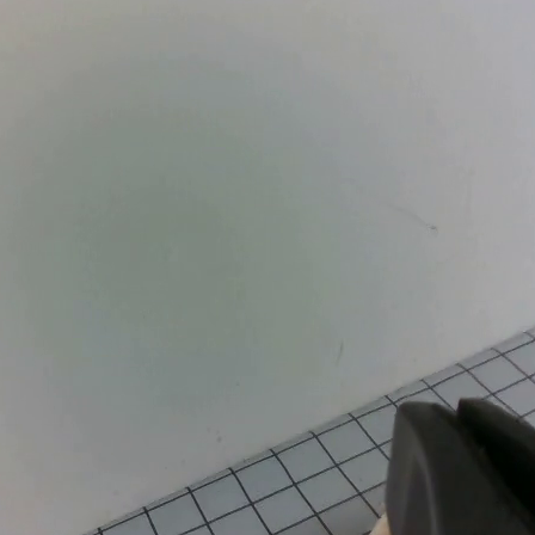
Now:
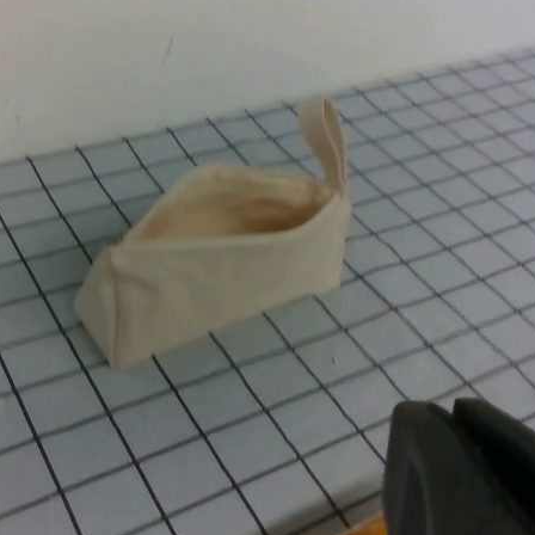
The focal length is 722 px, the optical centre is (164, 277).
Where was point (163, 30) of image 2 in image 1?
[332, 345]
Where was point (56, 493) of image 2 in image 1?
out of view
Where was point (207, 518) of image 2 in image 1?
out of view
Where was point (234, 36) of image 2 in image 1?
[398, 330]
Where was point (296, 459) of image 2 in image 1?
out of view
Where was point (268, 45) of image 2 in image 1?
[432, 327]
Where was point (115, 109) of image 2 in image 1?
[300, 412]
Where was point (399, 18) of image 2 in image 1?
out of view
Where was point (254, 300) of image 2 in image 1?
out of view
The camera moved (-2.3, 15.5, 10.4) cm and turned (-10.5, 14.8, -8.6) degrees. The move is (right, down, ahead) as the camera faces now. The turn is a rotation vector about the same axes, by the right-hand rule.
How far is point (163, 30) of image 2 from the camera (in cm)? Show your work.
In image 1: (332, 345)
Lens distortion: small
Without the rotation = (332, 345) rotated by (10.5, -14.8, 8.6) degrees = (141, 222)
Parallax in y = 222 - 30 = 192 px
Pixels from centre = 222 - 277 = -55 px
Depth = (focal length * move down - pixels from centre * move ahead) / parallax = (722 * 15.5 - (-55) * 10.4) / 192 = (11191 - (-572)) / 192 = 11763 / 192 = 61.3 cm
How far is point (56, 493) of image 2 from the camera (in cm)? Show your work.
In image 1: out of view, so can't triangulate
Estimated depth: about 41.3 cm
